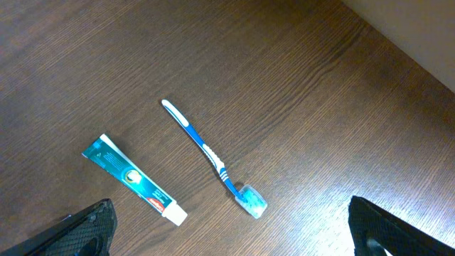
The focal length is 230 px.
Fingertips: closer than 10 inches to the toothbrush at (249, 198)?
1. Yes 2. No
1
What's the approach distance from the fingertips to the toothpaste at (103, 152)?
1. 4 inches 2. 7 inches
2
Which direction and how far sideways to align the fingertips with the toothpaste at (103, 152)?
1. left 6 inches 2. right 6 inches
1
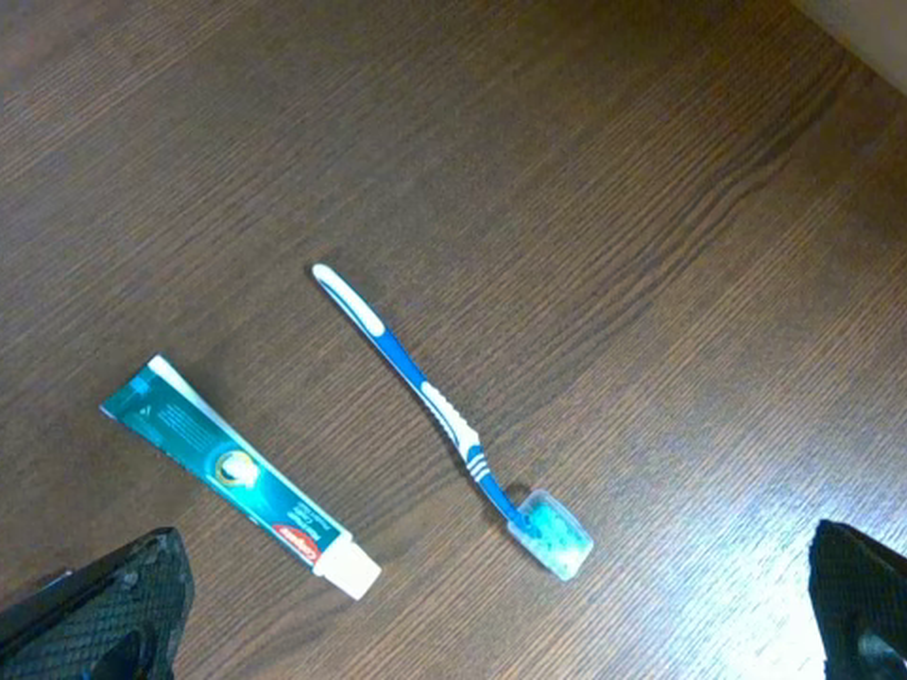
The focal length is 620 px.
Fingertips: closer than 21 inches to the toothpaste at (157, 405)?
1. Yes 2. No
1
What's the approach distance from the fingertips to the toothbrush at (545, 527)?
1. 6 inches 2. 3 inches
1
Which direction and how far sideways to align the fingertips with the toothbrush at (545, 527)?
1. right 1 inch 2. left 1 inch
1
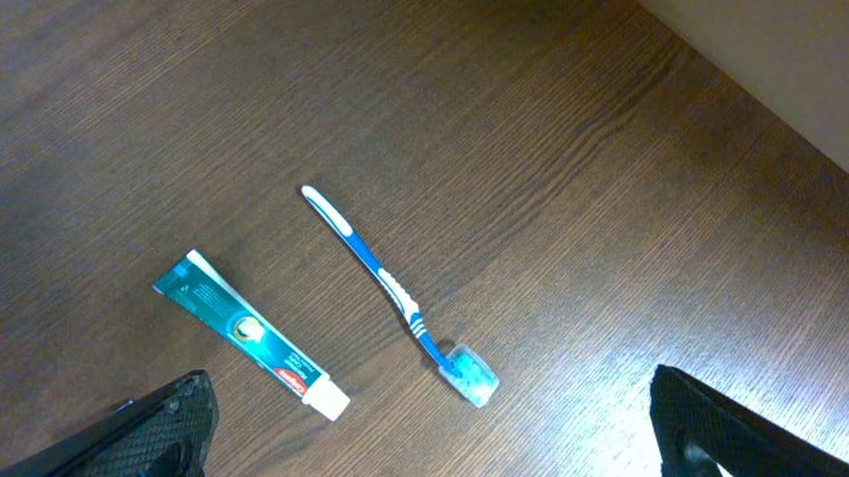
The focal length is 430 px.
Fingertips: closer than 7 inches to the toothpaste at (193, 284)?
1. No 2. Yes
1
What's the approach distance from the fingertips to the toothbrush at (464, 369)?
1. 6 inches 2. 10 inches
1
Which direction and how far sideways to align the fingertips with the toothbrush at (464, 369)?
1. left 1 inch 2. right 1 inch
2
